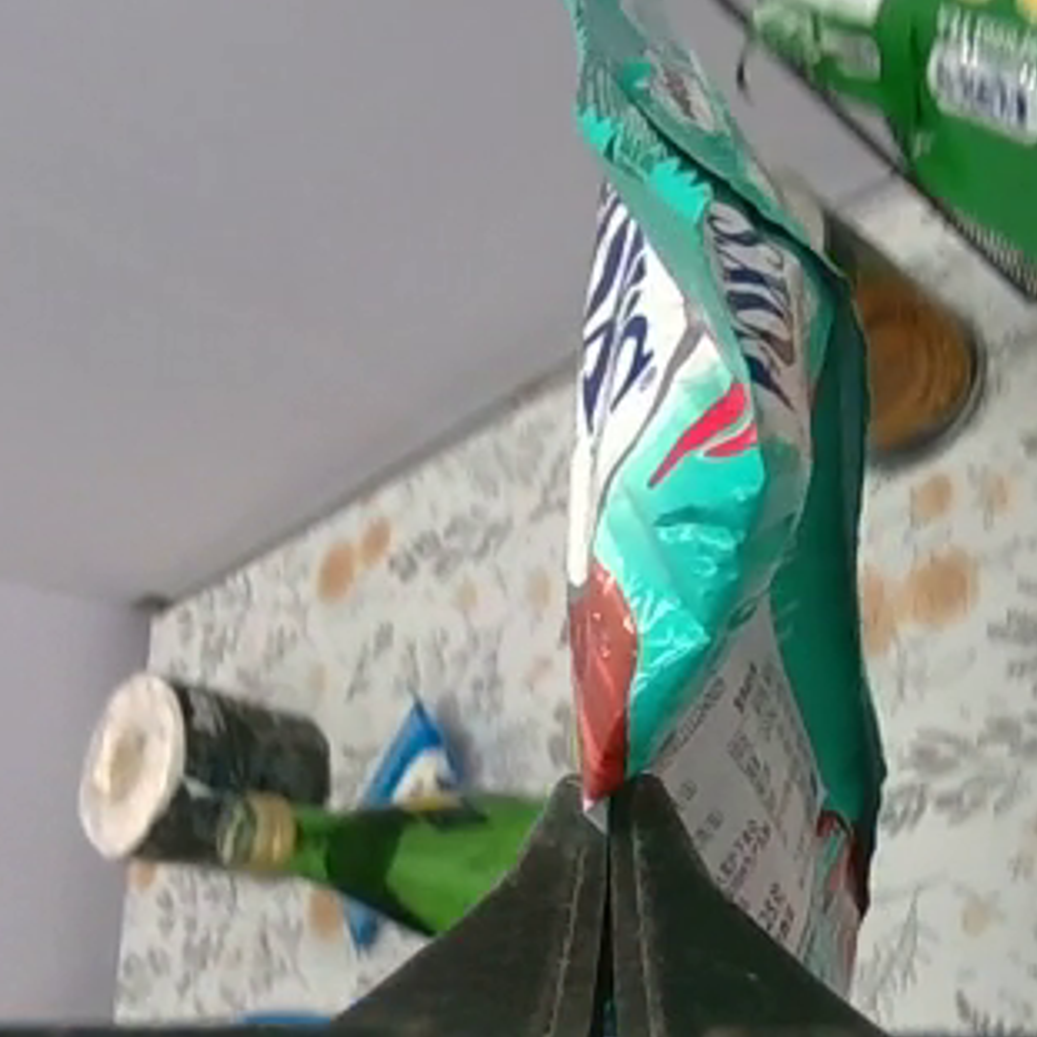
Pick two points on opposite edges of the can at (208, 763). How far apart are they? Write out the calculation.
True span ≈ 9.4 cm
Opposite edges: (184, 863), (226, 694)
Apparent span = sqrt((226 - 184)^2 + (863 - 694)^2) = 174 px
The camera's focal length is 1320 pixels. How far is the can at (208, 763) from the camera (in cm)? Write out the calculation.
Depth = focal length * true span / apparent span = 1320 * 9.4 / 174 = 71.3 cm
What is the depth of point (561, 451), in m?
0.68
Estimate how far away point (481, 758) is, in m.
0.66
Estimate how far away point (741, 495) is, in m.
0.12
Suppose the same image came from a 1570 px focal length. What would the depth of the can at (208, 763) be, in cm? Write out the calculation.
Depth = focal length * true span / apparent span = 1570 * 9.4 / 174 = 84.8 cm
